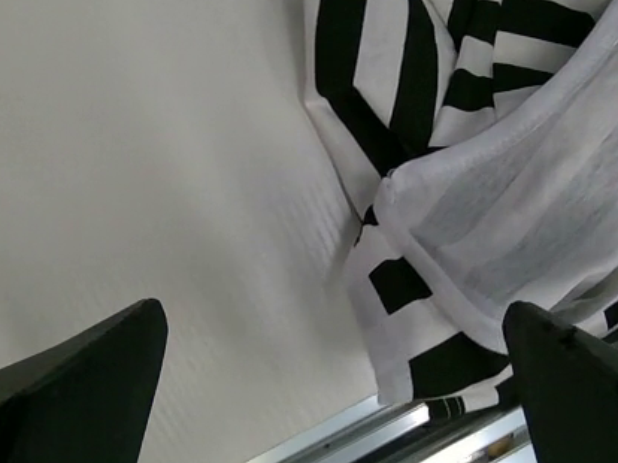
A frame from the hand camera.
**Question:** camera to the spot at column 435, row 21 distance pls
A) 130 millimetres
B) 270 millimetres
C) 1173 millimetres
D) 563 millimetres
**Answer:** B

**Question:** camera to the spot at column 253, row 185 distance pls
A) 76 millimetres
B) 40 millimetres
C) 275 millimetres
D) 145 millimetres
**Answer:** C

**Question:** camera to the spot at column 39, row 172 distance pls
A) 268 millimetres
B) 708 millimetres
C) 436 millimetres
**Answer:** A

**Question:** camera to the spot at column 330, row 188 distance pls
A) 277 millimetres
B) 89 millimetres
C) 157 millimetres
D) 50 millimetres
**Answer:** A

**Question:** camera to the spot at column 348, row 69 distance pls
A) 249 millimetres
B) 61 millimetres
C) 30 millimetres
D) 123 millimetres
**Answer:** A

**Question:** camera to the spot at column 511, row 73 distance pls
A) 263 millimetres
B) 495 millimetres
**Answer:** A

